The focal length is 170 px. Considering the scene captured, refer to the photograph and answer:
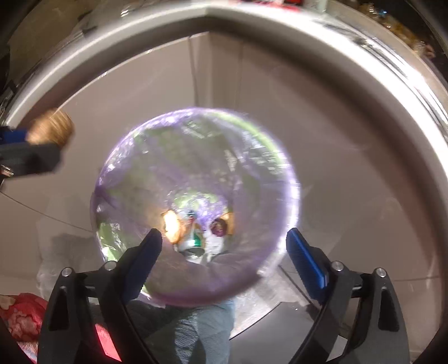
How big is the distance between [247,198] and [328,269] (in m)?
0.22

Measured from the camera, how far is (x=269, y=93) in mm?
212

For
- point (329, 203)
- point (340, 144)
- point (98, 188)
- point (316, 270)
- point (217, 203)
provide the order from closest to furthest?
point (316, 270), point (340, 144), point (98, 188), point (329, 203), point (217, 203)

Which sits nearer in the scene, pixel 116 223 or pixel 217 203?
pixel 116 223

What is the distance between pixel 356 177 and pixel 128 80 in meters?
0.34

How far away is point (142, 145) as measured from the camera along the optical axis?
240 mm

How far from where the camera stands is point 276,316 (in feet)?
2.10

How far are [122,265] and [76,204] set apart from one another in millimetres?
358

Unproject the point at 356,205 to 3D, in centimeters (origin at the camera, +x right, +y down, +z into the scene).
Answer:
(18.0, 2.9, 18.1)

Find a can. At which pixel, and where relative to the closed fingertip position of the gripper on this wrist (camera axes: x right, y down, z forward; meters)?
(193, 244), offset (-0.065, 0.090, 0.219)

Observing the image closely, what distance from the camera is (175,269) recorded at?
21.1 cm

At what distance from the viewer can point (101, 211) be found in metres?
0.19

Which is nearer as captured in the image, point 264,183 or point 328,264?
point 328,264

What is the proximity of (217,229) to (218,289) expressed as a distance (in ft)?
0.84

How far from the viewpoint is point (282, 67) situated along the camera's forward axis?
0.534ft

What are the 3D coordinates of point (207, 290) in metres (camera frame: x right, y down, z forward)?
(-0.017, 0.112, 0.157)

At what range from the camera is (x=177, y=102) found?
0.988 ft

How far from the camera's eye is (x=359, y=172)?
0.16 metres
